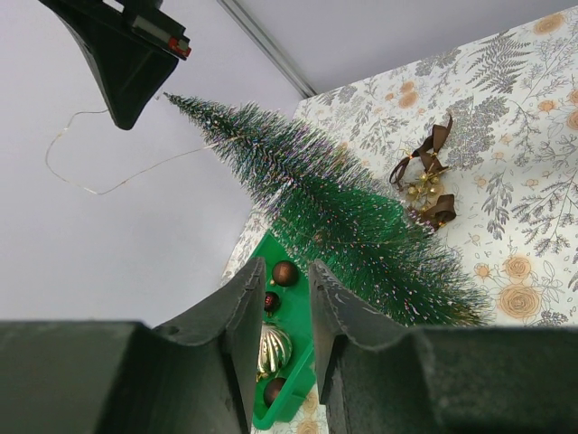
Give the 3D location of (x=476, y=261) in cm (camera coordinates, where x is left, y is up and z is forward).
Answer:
(-24.1, -5.4, 45.3)

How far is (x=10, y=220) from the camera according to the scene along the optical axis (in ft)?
1.802

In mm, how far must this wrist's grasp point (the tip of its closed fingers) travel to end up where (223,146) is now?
164

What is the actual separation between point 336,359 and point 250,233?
76.2 centimetres

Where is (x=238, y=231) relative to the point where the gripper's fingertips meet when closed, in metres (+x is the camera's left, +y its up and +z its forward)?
(0.122, -0.009, 0.704)

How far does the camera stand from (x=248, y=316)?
99 millimetres

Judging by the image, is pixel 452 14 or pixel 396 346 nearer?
pixel 396 346

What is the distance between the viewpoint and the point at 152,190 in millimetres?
706

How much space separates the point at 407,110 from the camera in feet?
2.230

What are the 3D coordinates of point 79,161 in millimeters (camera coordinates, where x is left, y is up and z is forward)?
(372, 104, 617)

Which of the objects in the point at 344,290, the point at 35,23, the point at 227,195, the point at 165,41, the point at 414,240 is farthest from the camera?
the point at 227,195

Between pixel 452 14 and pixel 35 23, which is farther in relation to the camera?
pixel 452 14

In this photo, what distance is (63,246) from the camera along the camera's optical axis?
0.599 m

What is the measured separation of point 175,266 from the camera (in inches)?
29.20

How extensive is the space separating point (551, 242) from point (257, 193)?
354 mm

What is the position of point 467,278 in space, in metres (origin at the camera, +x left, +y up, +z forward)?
(-0.227, -0.074, 0.449)

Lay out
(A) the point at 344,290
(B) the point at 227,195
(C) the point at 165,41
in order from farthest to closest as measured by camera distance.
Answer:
(B) the point at 227,195 > (C) the point at 165,41 > (A) the point at 344,290

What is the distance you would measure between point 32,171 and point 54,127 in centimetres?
8.2

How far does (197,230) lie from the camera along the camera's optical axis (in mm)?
777

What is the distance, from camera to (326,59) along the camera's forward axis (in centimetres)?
87.4

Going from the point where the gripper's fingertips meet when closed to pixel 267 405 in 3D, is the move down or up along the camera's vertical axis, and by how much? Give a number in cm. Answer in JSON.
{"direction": "down", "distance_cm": 24.7}

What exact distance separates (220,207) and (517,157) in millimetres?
583

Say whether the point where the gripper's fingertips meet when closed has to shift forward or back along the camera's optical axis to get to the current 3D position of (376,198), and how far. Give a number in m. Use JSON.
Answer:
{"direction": "forward", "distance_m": 0.130}

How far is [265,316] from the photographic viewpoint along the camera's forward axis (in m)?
0.649

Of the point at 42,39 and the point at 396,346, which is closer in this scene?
the point at 396,346

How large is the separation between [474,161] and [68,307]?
0.708m

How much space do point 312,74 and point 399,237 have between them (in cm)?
77.0
